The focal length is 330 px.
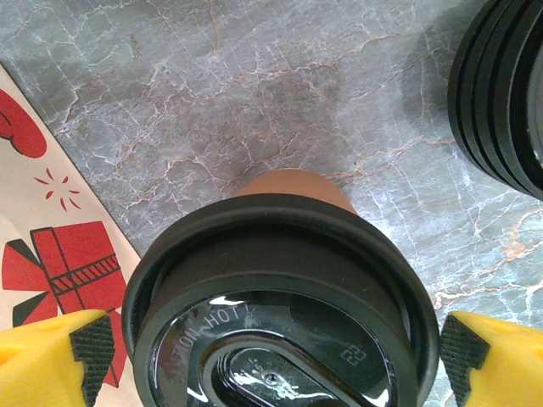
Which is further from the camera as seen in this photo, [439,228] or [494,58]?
[439,228]

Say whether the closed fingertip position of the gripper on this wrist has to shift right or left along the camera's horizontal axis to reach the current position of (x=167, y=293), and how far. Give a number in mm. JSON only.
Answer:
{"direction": "left", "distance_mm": 25}

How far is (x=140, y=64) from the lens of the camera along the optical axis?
16.0 centimetres

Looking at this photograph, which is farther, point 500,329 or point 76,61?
point 76,61

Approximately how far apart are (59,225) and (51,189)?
0.020 metres

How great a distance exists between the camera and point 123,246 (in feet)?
0.621

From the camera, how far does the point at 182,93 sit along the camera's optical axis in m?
0.163

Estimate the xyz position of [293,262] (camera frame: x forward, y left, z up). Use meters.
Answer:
(0.072, -0.004, -0.013)

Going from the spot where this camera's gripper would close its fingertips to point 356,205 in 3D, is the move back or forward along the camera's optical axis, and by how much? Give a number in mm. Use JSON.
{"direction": "forward", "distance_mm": 81}

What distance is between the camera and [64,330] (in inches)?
2.99

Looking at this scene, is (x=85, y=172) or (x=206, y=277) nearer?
(x=206, y=277)

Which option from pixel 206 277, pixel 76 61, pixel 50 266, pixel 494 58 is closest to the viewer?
pixel 206 277

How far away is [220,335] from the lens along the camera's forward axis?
0.257ft

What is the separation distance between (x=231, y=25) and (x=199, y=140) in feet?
0.183

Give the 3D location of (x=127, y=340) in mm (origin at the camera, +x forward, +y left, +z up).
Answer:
(93, 42, -40)

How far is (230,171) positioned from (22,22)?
0.399 ft

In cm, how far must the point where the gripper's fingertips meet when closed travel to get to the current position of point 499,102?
9.7

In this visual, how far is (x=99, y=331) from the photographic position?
0.285 ft

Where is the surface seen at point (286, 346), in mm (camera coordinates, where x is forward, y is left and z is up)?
(76, -3, -34)

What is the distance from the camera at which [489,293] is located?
0.605 feet

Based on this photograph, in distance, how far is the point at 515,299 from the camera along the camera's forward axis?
0.184 meters

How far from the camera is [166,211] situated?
0.609ft

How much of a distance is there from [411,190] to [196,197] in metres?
0.113

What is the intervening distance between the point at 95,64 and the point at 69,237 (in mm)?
85

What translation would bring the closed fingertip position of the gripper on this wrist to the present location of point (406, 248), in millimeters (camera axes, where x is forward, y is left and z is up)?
(86, -71, 9)

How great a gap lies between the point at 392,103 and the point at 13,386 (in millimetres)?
161

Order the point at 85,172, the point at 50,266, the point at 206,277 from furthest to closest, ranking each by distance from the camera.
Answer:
the point at 85,172 → the point at 50,266 → the point at 206,277
